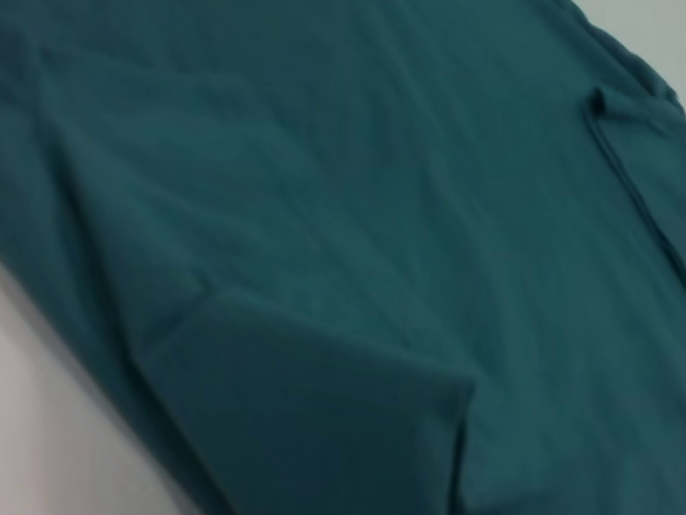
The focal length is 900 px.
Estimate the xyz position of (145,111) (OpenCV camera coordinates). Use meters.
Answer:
(-0.069, -0.051, 0.318)

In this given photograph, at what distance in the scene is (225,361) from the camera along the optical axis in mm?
228

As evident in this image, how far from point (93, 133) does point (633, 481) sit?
8.34 inches

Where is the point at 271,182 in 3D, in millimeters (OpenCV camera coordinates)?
(-26, -27, 324)

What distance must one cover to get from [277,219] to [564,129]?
23.0 centimetres

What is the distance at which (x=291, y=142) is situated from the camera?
0.349m

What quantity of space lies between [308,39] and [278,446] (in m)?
0.245

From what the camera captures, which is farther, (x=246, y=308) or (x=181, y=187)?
(x=181, y=187)

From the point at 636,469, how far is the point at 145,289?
0.586ft

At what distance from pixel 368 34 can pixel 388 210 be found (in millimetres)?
139

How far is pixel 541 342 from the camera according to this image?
33.3 centimetres

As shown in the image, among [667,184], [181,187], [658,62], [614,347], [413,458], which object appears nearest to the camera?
[413,458]

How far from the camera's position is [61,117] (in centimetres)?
28.5

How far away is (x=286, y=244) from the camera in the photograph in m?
0.303

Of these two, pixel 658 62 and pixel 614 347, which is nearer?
pixel 614 347

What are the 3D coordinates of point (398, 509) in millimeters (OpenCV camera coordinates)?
(13, 60, 216)

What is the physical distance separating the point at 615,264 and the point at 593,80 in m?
0.189

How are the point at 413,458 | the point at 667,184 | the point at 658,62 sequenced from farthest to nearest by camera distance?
the point at 658,62 > the point at 667,184 > the point at 413,458

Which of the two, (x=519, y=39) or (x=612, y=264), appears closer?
(x=612, y=264)

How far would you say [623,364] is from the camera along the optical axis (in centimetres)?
34.9

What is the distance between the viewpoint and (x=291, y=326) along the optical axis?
0.228 meters

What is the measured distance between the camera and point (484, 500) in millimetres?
261

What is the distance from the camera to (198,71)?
0.354 meters
